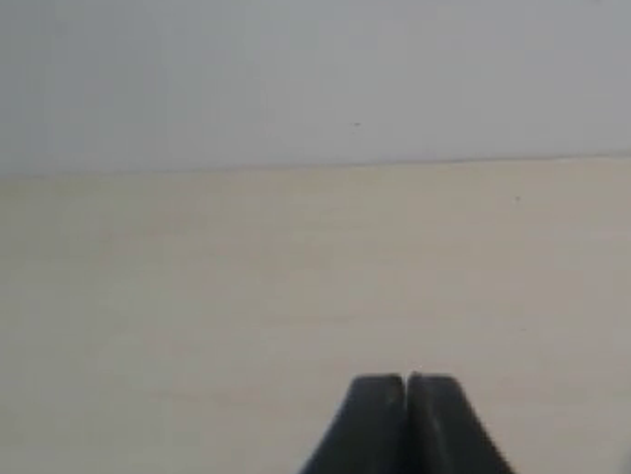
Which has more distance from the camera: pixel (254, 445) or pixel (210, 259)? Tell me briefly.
Pixel (210, 259).
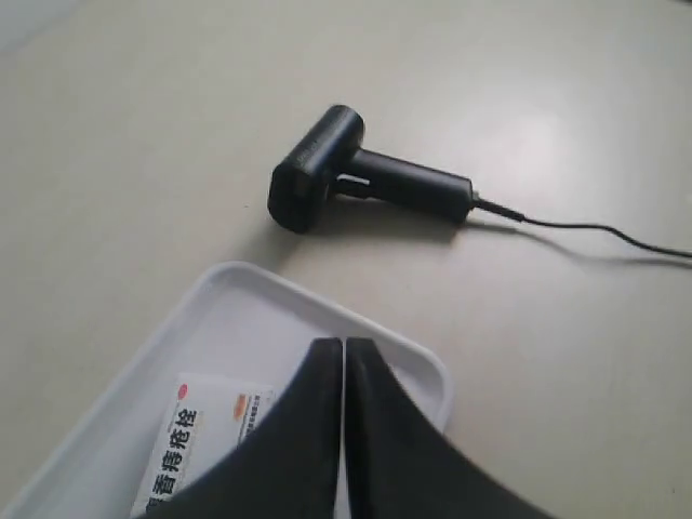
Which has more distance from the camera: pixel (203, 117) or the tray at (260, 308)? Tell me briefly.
Pixel (203, 117).
